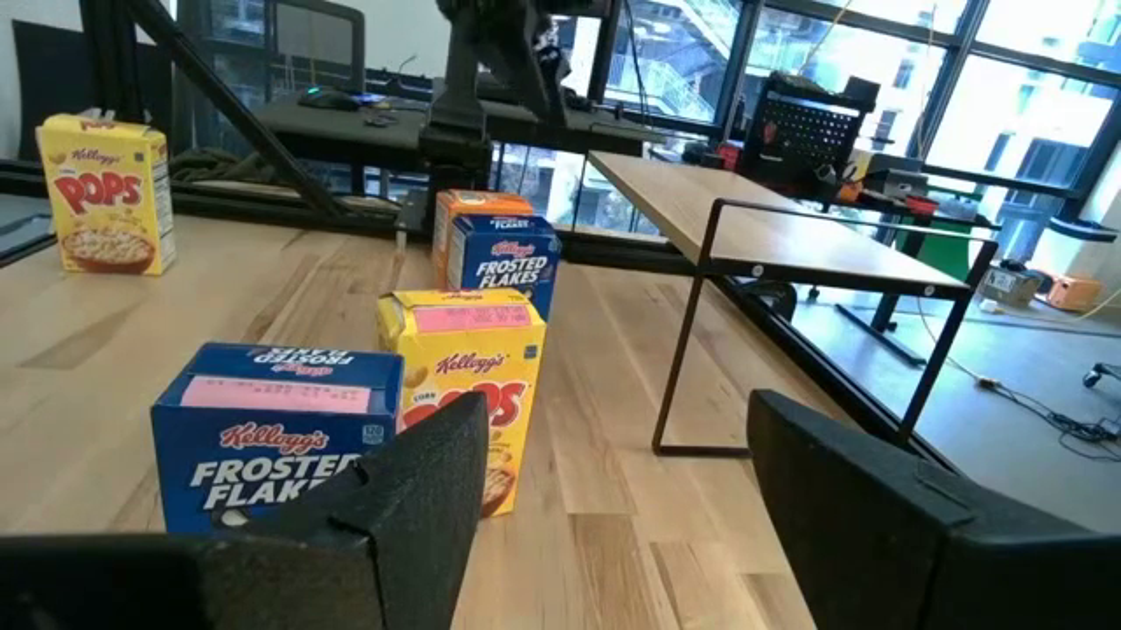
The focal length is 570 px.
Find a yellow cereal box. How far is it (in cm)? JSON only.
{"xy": [102, 154], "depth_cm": 46.0}
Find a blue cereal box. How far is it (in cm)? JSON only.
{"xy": [270, 413], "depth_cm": 17.8}
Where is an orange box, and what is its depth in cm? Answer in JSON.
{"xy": [458, 202], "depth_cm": 44.0}
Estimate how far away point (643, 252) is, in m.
0.811
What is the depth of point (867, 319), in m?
3.506
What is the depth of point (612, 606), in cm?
27.8
